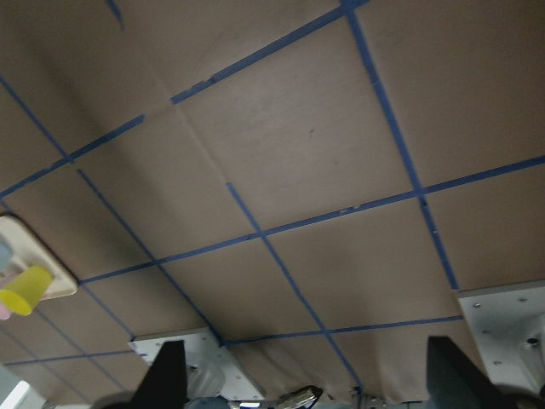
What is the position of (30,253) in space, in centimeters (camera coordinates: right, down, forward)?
(-52.1, 10.4, 84.3)

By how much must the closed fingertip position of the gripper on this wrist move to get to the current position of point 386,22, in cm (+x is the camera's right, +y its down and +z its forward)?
(10.1, -24.2, 24.0)

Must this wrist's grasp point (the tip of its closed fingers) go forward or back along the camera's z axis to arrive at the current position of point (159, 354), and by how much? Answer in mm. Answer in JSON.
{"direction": "back", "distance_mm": 27}

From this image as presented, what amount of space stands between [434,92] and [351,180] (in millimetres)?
150

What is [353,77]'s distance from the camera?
17.43 inches

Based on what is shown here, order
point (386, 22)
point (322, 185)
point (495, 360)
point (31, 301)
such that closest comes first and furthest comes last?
1. point (386, 22)
2. point (322, 185)
3. point (495, 360)
4. point (31, 301)

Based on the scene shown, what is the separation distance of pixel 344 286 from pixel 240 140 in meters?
0.30

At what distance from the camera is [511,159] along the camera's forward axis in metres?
0.45

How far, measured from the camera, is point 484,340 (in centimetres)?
63.3

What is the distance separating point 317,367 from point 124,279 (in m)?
0.44

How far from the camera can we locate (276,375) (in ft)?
2.90

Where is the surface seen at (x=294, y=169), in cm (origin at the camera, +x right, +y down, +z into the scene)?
(2.7, -4.7, 53.9)

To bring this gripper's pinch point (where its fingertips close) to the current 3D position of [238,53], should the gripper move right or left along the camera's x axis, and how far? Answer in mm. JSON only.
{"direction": "left", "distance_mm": 54}

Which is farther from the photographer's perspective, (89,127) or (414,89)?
(89,127)

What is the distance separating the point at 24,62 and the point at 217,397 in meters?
0.78

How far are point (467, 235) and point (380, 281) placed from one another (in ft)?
0.51

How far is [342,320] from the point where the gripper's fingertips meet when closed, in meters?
0.58

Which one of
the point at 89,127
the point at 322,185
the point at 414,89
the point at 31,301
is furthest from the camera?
the point at 31,301

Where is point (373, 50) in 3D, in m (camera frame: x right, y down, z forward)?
(0.105, -0.163, 0.420)

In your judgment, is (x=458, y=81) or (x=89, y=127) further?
(x=89, y=127)

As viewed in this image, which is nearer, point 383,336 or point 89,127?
point 89,127

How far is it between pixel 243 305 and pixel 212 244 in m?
0.16

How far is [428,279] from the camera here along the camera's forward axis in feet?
1.95

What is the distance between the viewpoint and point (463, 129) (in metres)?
0.45

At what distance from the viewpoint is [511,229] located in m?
0.51

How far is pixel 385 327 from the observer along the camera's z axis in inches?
27.18

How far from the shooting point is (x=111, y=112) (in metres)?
0.56
